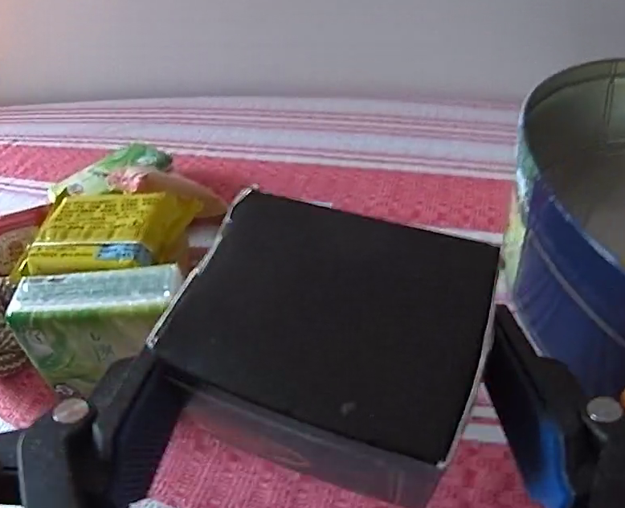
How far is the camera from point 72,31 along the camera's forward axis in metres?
0.44

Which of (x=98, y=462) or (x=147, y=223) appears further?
(x=147, y=223)

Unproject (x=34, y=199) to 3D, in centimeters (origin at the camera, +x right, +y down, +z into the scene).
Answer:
(-21.2, -3.5, 33.0)

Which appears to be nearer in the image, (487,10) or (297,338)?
(297,338)

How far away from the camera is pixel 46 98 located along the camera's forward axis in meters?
0.50

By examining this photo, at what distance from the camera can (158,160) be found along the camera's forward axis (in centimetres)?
28.8

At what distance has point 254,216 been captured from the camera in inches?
4.45

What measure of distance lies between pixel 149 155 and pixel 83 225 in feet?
0.37

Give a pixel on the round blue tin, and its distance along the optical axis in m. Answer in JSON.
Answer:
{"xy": [590, 327], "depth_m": 0.149}

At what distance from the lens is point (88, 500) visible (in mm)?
63

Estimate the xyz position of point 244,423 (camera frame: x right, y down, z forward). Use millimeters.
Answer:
(-13, 34, 93)

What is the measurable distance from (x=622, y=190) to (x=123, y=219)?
0.27 meters

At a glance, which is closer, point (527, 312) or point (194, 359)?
point (194, 359)

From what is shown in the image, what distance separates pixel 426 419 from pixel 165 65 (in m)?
0.44

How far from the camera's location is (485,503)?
0.474 feet

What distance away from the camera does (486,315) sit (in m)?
0.09

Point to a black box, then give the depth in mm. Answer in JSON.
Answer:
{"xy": [325, 321], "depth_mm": 93}

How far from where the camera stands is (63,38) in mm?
445

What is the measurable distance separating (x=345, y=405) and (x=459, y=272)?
37 millimetres
